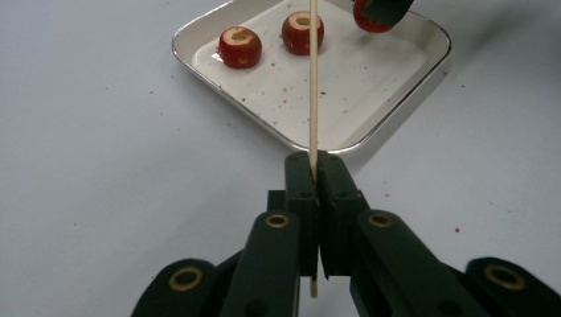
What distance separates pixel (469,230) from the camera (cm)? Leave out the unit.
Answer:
14.1
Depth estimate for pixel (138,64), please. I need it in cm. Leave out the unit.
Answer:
20.8
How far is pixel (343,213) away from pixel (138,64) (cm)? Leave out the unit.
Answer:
19.8
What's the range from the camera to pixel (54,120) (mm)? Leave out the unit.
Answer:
180
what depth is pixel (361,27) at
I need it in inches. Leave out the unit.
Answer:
7.6
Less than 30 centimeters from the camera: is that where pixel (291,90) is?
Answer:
Yes.
